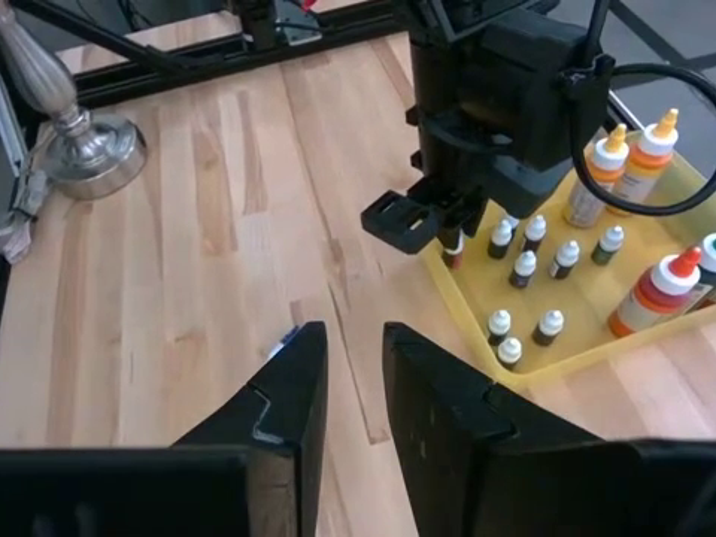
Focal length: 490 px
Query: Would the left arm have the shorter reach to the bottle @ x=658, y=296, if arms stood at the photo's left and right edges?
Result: No.
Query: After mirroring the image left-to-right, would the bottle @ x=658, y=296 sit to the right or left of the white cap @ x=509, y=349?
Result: Left.
